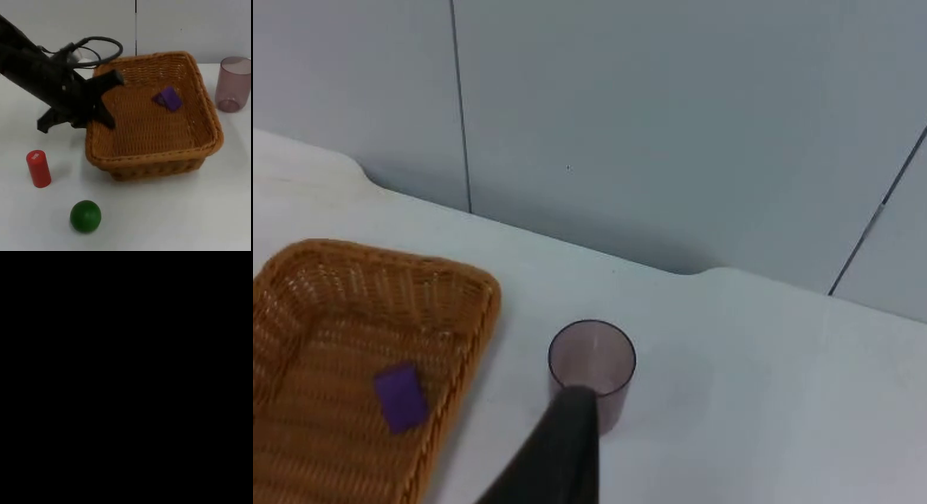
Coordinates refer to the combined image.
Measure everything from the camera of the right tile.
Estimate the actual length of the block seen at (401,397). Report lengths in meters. 0.054 meters.
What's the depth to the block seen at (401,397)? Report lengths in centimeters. 59.7 centimeters.
